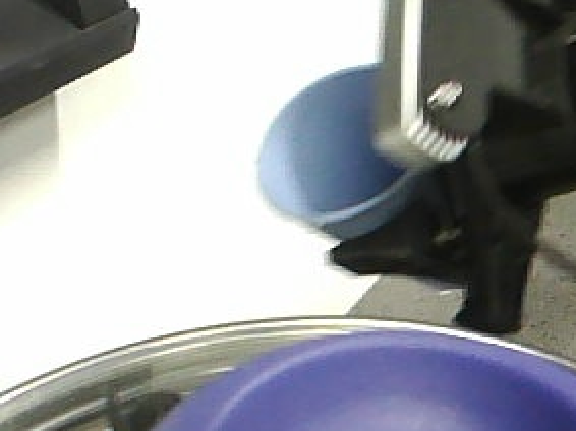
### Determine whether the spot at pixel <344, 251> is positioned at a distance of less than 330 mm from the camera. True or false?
false

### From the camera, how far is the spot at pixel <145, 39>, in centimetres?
64.6 cm

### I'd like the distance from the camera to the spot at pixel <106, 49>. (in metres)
0.527 m

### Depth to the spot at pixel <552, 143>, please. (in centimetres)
33.8 cm

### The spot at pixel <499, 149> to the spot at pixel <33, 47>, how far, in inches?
10.0 in

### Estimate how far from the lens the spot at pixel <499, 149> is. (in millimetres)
344 mm

